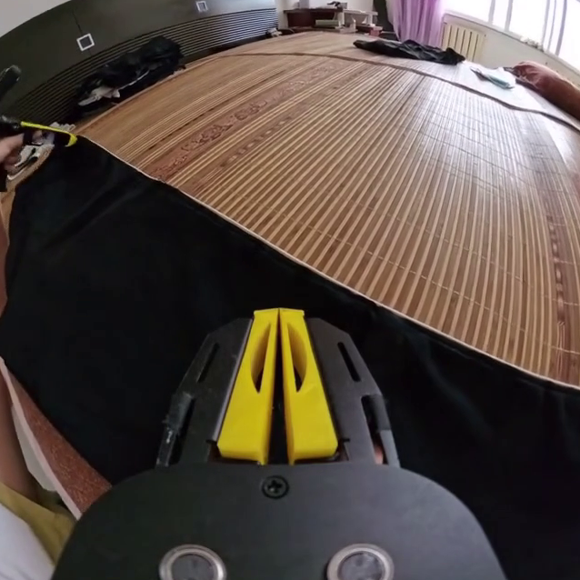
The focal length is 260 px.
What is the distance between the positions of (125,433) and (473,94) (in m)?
1.245

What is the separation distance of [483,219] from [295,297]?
1.034 feet

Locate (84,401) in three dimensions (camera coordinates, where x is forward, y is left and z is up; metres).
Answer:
(0.214, 0.228, -0.126)

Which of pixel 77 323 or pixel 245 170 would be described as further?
pixel 245 170

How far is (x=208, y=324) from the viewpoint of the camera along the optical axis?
255 millimetres

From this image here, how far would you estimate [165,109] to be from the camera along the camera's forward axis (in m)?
0.653

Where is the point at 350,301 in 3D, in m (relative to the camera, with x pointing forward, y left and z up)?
(0.254, -0.061, -0.011)

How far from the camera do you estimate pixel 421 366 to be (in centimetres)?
21.2

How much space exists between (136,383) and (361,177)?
417 millimetres

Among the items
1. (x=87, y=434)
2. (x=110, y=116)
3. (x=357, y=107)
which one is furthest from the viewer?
(x=110, y=116)

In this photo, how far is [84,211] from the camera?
37.9cm

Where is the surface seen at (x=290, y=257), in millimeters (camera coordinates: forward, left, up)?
(298, -1, 38)

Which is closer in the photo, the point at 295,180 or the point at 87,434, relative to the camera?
the point at 87,434

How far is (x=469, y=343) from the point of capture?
22.9 centimetres

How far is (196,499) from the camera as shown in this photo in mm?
41

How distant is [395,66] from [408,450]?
120.1 cm

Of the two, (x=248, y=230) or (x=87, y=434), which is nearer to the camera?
(x=87, y=434)

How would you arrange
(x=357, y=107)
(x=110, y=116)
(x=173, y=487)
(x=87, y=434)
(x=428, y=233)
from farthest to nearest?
(x=110, y=116) → (x=357, y=107) → (x=428, y=233) → (x=87, y=434) → (x=173, y=487)

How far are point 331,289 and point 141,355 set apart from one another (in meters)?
0.214

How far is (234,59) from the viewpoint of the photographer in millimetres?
958

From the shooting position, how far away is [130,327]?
0.257m

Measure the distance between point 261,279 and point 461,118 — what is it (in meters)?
0.691

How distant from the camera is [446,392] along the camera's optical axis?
0.197 m
